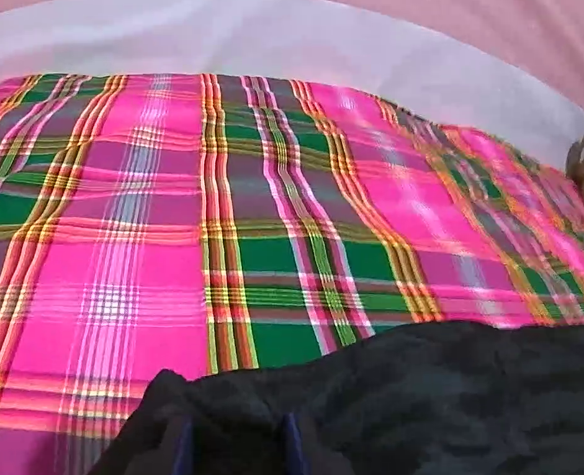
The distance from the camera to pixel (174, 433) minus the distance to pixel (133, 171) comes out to -21.2 cm.
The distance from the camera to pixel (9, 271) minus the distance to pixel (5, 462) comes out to 8.5 cm.
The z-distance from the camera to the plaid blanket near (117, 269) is 21.3 cm.
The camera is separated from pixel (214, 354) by 18.2 cm.
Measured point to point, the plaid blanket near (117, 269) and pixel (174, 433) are 14.8 cm apart.
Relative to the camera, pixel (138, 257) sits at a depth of 22.6 cm.
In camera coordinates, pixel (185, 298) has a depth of 20.8 cm.
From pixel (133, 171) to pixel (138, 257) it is 11.1 cm.
